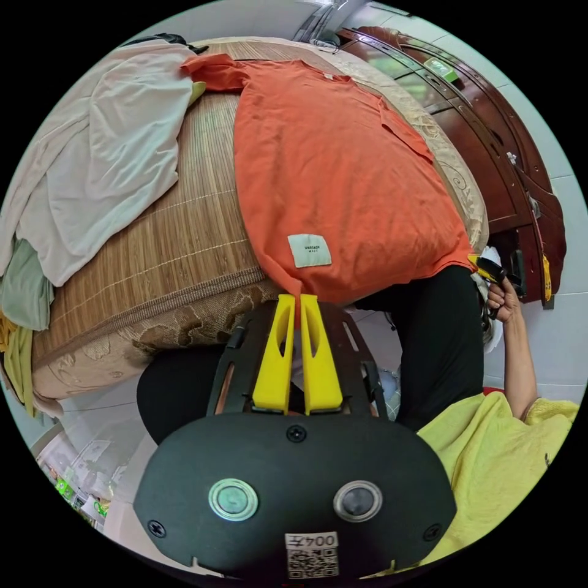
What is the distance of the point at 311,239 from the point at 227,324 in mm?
146

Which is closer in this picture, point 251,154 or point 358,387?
point 358,387

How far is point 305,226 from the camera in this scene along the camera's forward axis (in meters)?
0.206

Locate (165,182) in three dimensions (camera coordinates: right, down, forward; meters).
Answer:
(-0.162, -0.145, 0.147)

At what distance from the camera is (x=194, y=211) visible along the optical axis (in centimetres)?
16.8

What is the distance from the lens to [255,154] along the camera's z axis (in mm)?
192

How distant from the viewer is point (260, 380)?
0.067m

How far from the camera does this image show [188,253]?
165mm

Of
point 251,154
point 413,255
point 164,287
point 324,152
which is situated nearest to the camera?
point 164,287

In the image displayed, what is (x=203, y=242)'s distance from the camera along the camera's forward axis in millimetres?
170

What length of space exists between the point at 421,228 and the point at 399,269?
0.120 metres

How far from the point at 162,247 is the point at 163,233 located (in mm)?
17

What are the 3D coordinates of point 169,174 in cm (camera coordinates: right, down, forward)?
(-16.0, -15.8, 14.6)

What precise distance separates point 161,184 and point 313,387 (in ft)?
0.855

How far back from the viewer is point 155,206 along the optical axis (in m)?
0.152

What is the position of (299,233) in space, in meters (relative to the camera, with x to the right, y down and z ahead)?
(0.003, -0.081, 0.202)

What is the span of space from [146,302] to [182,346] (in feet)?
0.231

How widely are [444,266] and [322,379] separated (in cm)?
44.7

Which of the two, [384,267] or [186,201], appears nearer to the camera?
[186,201]

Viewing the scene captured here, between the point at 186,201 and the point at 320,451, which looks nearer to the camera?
the point at 320,451

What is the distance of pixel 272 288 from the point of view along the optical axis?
0.648 ft

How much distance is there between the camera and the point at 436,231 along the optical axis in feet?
1.010

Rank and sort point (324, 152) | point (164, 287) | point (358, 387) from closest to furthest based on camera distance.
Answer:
1. point (358, 387)
2. point (164, 287)
3. point (324, 152)
